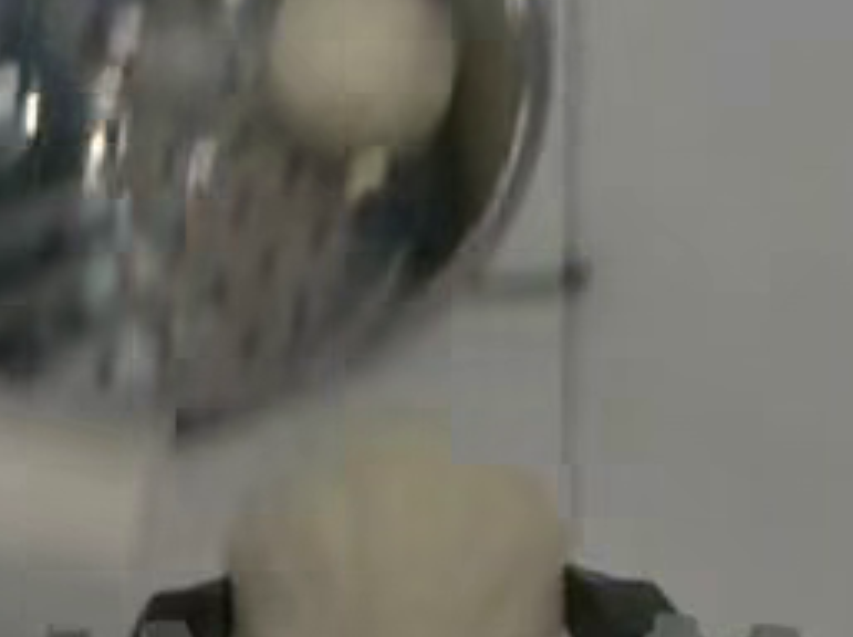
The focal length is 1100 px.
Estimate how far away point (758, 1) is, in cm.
65.7
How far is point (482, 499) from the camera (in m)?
0.233
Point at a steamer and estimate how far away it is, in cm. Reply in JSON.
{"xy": [31, 58], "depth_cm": 37.9}
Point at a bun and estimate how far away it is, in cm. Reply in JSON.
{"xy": [396, 568], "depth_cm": 22.7}
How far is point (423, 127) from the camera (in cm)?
41.4
